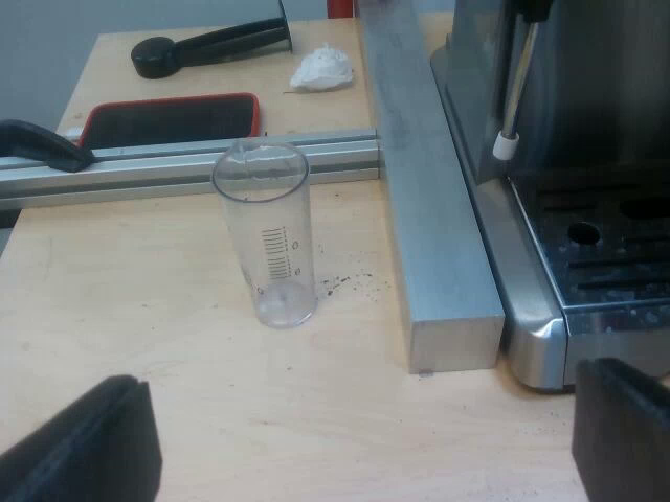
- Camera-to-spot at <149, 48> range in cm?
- approximately 60.2 cm
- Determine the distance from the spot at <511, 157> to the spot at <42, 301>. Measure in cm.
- approximately 31.6 cm
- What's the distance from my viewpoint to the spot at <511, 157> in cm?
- approximately 38.4 cm
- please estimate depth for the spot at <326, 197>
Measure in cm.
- approximately 48.2 cm
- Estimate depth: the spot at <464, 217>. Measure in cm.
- approximately 39.3 cm
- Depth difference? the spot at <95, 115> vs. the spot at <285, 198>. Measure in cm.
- approximately 22.9 cm
